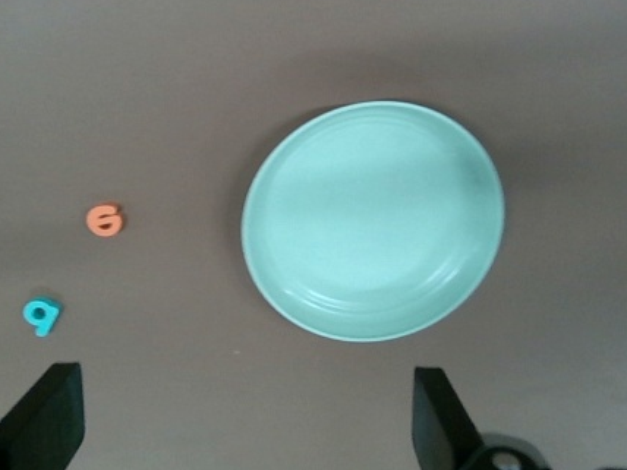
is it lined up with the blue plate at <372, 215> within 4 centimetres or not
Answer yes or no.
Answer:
no
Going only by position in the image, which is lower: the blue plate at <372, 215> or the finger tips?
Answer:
the finger tips
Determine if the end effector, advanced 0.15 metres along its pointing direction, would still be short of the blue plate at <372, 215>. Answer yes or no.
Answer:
yes
